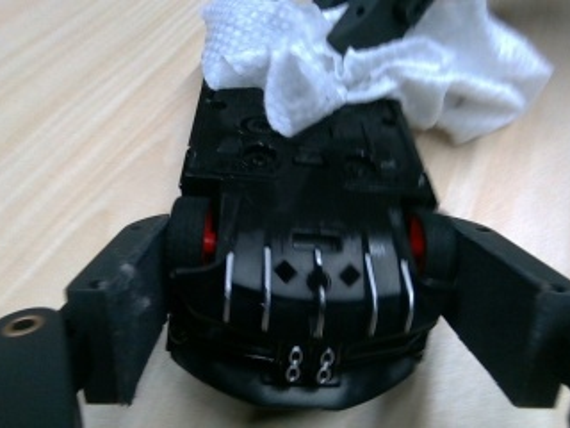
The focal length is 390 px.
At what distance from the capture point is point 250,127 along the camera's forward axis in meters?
0.098

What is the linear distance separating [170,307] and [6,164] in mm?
124

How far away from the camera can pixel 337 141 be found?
9.7cm

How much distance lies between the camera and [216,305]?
0.073m

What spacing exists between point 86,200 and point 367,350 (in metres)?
0.119

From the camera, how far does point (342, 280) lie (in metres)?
0.074

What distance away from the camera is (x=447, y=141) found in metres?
0.159

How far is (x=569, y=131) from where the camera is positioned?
0.161m

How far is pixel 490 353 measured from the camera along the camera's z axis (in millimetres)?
77

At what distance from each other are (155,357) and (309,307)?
0.061 m

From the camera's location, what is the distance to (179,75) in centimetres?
18.6

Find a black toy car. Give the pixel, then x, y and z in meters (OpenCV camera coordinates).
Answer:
(301,268), at (0.003, 0.010, 0.074)

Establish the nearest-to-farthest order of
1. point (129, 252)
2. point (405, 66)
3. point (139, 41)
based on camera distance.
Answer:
point (129, 252), point (405, 66), point (139, 41)

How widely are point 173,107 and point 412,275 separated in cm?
13.7

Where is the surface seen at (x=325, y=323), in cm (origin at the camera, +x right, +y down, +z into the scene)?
(0.7, 2.0, 7.2)

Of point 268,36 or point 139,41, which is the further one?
point 139,41

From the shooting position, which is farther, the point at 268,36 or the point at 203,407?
the point at 268,36

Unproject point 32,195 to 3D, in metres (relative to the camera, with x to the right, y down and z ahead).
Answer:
(-0.100, -0.007, 0.148)
